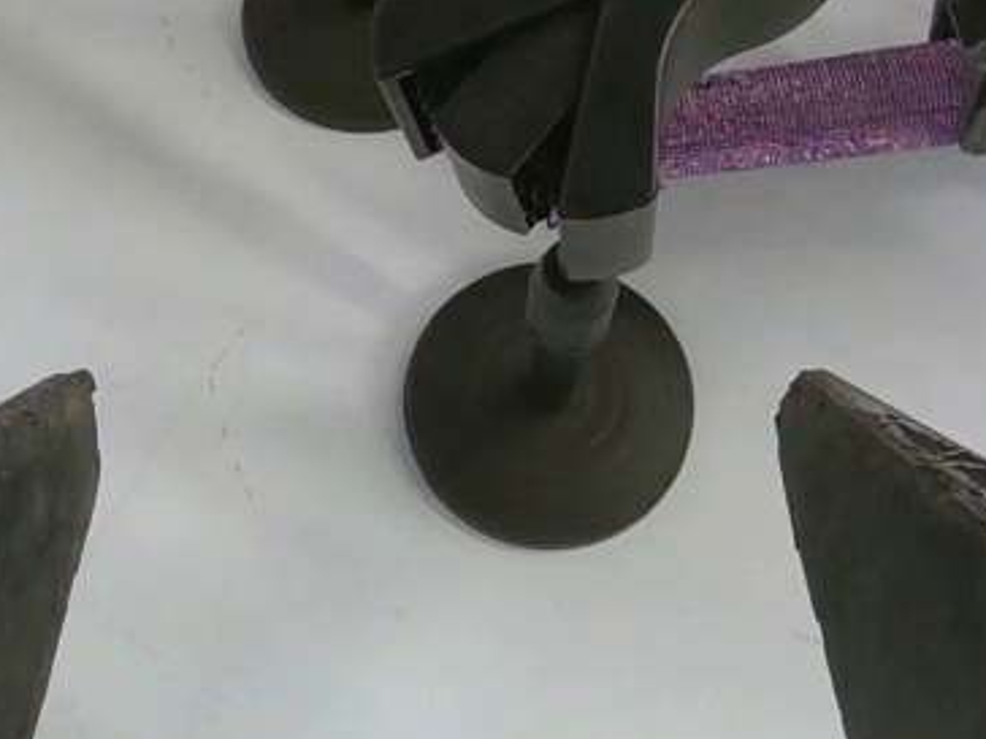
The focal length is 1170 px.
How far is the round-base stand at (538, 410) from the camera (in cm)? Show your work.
Physical size ≈ 10.8 cm
Edges: (407, 385), (689, 439)
Size in pixels = sqrt((689 - 407)^2 + (439 - 385)^2) = 287 px
Distance from the camera = focal length * physical size / size in pixels = 1170 * 10.8 / 287 = 44.0 cm
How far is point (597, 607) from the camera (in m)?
0.423
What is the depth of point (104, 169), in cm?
49.0
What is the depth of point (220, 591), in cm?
42.8
